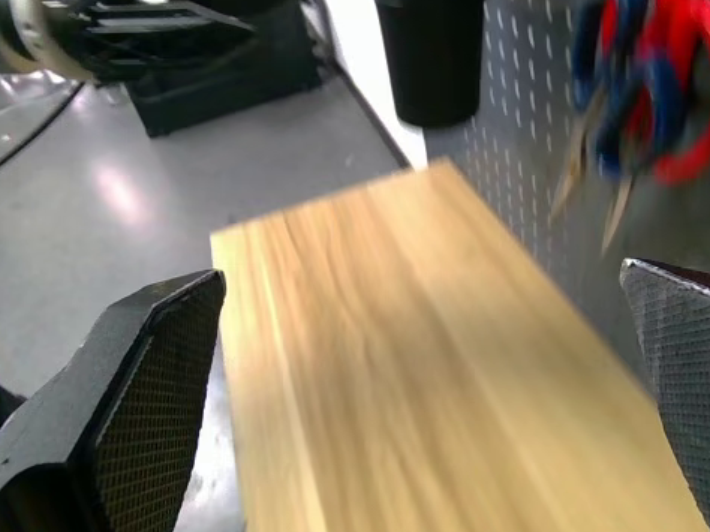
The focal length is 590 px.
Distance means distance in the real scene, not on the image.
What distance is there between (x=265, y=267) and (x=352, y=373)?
18.0 cm

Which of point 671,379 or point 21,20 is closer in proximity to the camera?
point 671,379

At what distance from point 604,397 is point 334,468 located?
7.53 inches

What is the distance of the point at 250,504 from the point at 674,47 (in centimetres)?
36.5

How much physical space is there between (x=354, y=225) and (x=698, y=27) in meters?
0.431

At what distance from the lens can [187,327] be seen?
0.086 m

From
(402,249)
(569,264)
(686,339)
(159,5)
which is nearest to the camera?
(686,339)

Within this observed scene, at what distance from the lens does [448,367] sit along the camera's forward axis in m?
0.454

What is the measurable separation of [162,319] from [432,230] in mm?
530

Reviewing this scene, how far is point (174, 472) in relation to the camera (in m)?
0.079

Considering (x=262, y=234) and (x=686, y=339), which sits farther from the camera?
(x=262, y=234)

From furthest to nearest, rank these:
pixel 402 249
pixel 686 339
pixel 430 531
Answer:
1. pixel 402 249
2. pixel 430 531
3. pixel 686 339

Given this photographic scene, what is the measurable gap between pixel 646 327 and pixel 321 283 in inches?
18.75

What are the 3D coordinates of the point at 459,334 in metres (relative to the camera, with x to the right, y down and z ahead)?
(0.084, 0.055, 0.477)

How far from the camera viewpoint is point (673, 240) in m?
0.309

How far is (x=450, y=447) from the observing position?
1.324 ft

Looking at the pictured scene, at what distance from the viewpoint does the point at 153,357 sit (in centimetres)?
7.3

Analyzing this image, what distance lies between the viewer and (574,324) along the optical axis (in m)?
0.458

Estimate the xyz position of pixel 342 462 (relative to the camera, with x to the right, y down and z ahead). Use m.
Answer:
(-0.009, 0.136, 0.415)

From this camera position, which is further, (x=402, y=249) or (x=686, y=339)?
(x=402, y=249)

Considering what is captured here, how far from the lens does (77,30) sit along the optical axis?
0.292 meters

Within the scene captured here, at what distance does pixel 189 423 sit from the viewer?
0.086 m

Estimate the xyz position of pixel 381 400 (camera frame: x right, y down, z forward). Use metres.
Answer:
(0.020, 0.101, 0.447)
